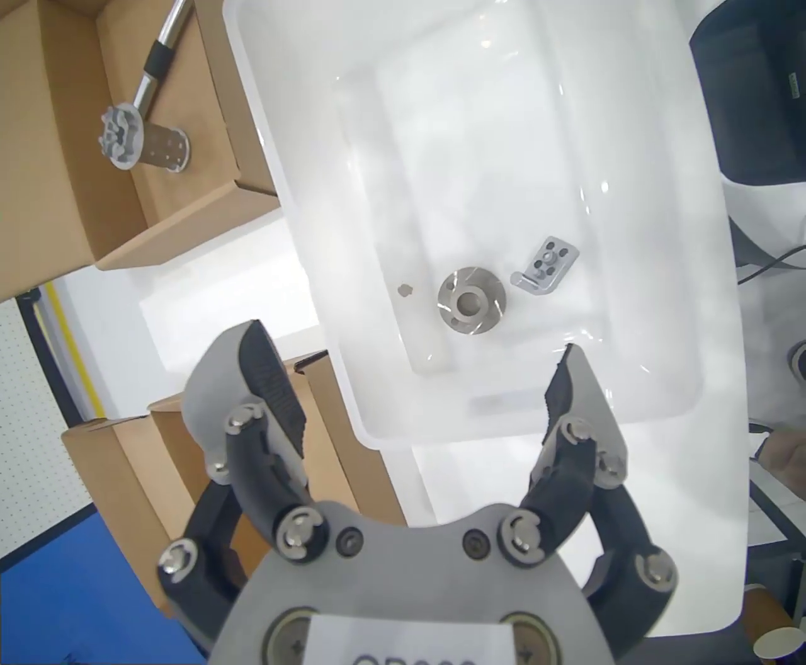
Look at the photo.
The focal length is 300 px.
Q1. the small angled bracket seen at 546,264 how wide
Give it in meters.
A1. Roughly 0.026 m.

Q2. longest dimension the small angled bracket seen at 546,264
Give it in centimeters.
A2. Roughly 4.4 cm.

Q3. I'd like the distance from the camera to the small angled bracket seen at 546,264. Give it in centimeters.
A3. Roughly 22.5 cm.

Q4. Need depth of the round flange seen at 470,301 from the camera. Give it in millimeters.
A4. Roughly 243 mm.

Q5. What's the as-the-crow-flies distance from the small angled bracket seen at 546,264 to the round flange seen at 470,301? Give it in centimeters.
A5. Roughly 6.1 cm.

